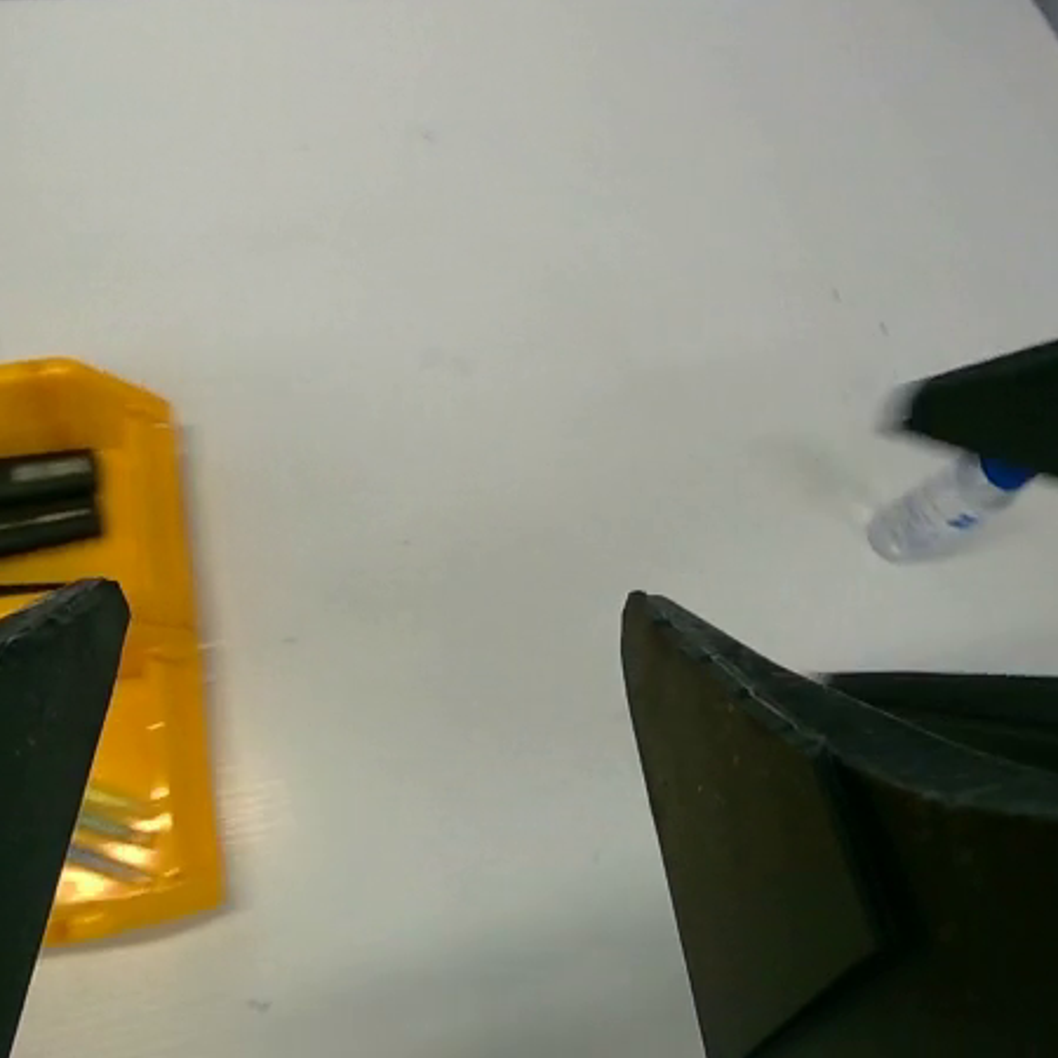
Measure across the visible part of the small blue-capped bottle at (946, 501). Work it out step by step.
Physical span ≈ 3.6 cm
Edges: (931, 478), (970, 537)
Span in pixels = √((970 - 931)² + (537 - 478)²) = 71 px
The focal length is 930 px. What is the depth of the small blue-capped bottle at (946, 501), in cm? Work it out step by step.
Distance from the camera = focal length · physical span / span in pixels = 930 · 3.6 / 71 = 47.2 cm
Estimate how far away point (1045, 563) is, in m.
0.525
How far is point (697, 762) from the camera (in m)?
0.111
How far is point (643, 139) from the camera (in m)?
0.619
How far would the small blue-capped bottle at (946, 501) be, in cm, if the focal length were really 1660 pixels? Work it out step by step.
Distance from the camera = focal length · physical span / span in pixels = 1660 · 3.6 / 71 = 84.2 cm
